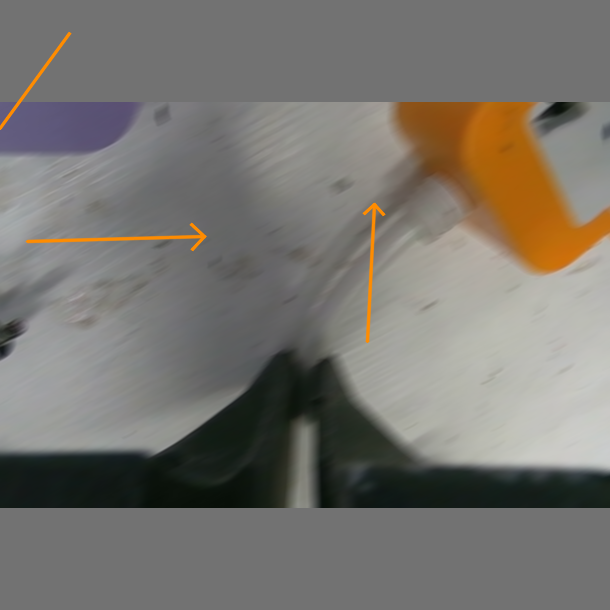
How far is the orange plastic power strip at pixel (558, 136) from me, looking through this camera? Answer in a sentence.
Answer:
The distance from the camera to the orange plastic power strip at pixel (558, 136) comes out to 9.9 cm.
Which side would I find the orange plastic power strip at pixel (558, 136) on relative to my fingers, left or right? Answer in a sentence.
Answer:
The orange plastic power strip at pixel (558, 136) lies to the gripper's right.
